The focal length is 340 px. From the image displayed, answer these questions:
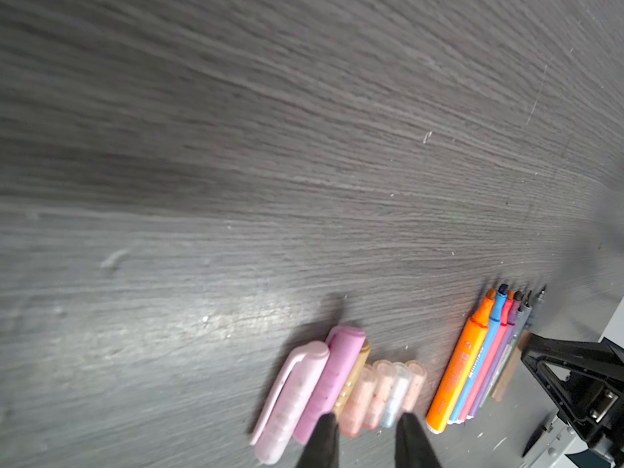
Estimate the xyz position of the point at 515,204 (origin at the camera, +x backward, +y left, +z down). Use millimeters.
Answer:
(-205, -135, -19)

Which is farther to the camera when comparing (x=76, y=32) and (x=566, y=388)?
(x=566, y=388)

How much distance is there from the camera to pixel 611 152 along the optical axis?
252mm

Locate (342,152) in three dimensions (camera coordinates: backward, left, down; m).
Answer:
(-0.127, -0.012, -0.028)

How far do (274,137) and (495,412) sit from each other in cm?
41.6

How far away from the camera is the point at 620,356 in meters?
0.27

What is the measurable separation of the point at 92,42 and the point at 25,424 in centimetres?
10.3

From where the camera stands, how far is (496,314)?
0.23 m

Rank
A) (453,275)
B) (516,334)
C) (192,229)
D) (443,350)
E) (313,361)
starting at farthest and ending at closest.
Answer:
(516,334) → (443,350) → (453,275) → (313,361) → (192,229)

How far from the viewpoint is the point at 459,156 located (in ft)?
0.52

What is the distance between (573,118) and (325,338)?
208 mm

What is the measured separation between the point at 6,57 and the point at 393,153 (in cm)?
11.3

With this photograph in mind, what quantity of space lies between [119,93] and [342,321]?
0.12 metres

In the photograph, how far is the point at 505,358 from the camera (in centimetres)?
27.3

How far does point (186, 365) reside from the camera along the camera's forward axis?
0.13 m

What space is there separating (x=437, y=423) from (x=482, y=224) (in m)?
0.16

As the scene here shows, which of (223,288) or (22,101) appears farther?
(223,288)

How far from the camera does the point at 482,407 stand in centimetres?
33.6

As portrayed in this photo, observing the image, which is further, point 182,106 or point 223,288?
point 223,288

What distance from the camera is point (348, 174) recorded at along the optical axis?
13.2cm

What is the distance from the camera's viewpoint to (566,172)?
0.737ft

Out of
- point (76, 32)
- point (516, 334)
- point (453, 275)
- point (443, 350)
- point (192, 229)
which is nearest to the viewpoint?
point (76, 32)

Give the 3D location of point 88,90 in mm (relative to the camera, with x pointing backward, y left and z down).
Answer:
(-88, 51, -31)
